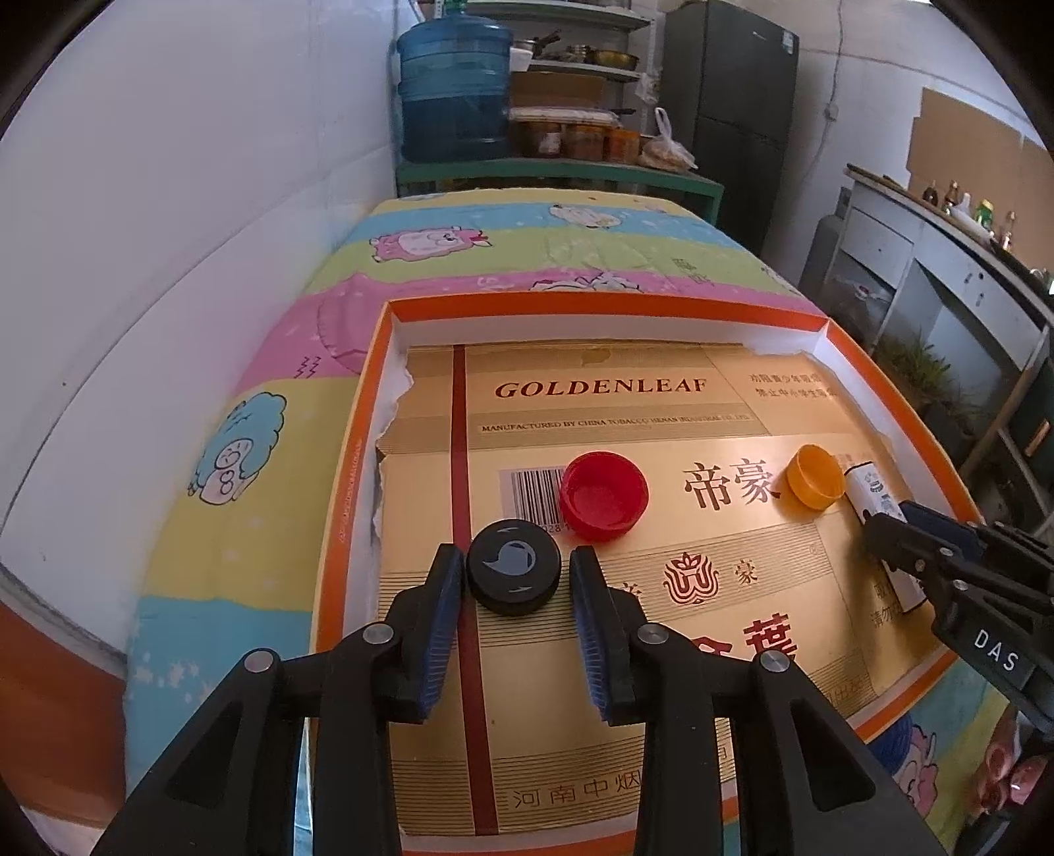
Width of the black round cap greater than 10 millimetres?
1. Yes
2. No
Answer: 1
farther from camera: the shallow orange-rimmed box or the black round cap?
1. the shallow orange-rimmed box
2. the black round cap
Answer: 1
